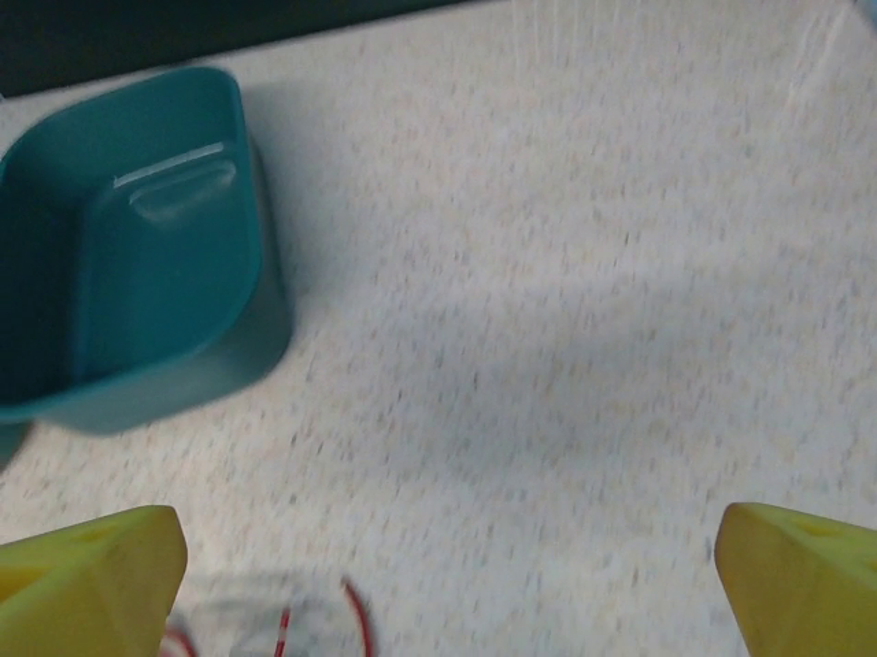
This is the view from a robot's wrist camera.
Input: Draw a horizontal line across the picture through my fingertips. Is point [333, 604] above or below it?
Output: Below.
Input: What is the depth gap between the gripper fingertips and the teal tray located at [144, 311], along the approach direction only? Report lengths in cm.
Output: 24.5 centimeters.
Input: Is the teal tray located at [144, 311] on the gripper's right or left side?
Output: Left.
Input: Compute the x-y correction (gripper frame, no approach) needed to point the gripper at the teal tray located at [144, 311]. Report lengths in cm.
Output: Left: 19.3 centimeters, then down: 6.6 centimeters.
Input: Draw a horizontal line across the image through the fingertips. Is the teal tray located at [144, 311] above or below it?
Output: Above.
